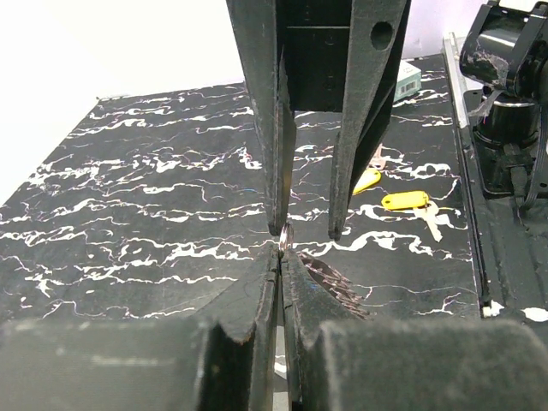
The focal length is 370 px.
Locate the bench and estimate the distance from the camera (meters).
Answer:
[143,197], 0.539 meters

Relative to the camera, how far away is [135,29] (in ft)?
2.419

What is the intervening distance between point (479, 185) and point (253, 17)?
1.148ft

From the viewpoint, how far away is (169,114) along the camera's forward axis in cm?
70.1

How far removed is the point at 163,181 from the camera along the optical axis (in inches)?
21.76

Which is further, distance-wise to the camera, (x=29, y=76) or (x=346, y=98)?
(x=29, y=76)

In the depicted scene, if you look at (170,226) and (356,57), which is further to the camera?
(170,226)

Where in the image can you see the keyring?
(285,236)

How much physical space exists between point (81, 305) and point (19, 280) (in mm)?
126

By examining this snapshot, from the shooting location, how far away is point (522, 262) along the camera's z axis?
324mm

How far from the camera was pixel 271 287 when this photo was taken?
9.8 cm

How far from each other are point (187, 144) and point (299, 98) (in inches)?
17.69

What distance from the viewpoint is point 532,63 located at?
32.5 cm

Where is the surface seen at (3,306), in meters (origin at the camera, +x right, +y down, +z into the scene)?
(-0.332, 0.124, 0.459)

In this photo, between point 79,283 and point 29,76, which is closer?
point 79,283

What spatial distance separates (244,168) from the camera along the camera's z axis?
525 mm

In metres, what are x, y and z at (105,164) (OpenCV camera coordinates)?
(-0.284, -0.069, 0.632)

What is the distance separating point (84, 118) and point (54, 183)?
21.5 cm

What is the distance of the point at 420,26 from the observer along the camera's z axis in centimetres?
62.7
